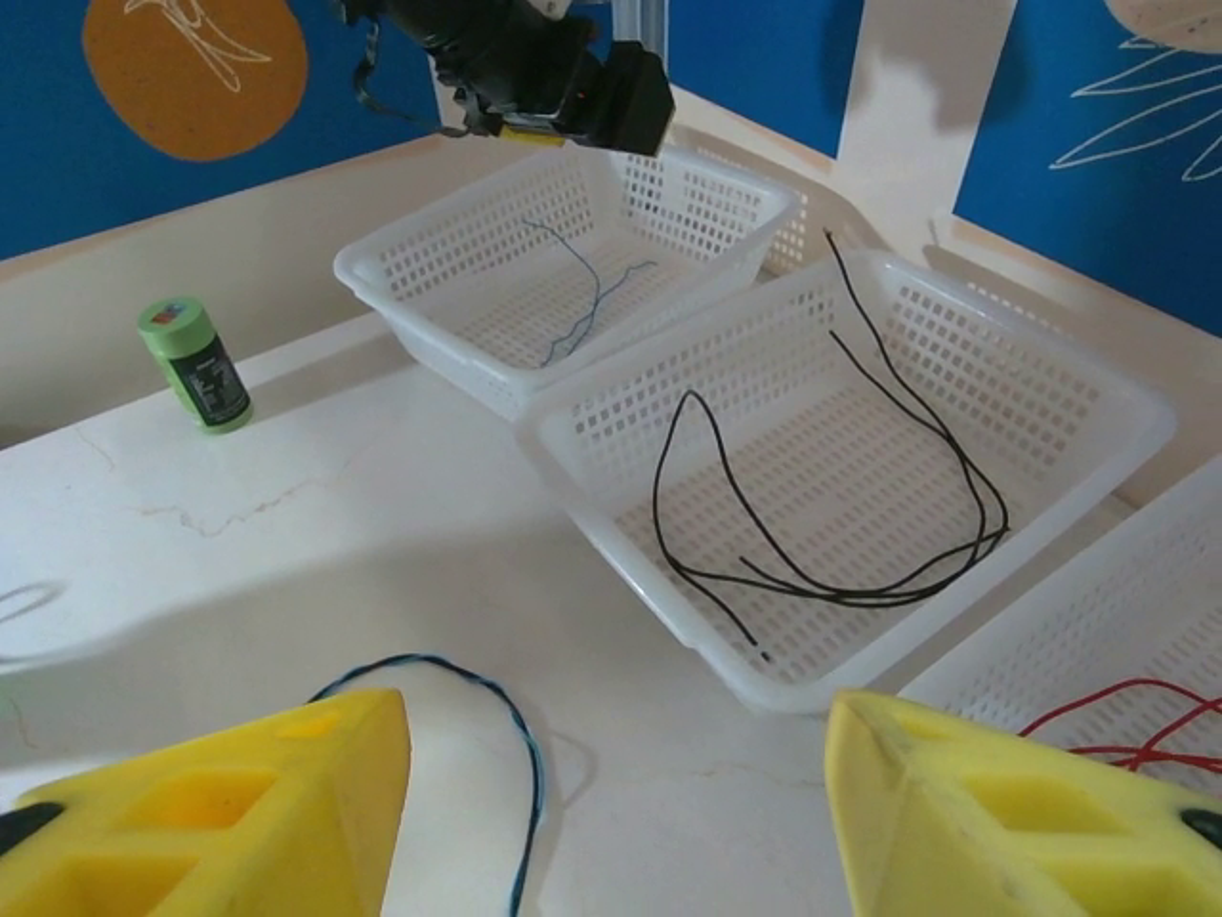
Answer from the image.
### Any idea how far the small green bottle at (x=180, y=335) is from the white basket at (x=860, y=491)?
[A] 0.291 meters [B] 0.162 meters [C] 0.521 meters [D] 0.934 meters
[C] 0.521 meters

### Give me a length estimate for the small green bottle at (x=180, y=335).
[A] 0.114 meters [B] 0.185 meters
[A] 0.114 meters

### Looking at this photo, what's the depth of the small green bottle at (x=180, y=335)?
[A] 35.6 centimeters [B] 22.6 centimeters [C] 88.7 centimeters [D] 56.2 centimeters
[D] 56.2 centimeters

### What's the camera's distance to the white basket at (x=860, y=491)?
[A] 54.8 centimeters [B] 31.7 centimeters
[A] 54.8 centimeters

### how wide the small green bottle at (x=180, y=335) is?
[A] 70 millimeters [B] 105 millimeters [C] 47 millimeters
[C] 47 millimeters

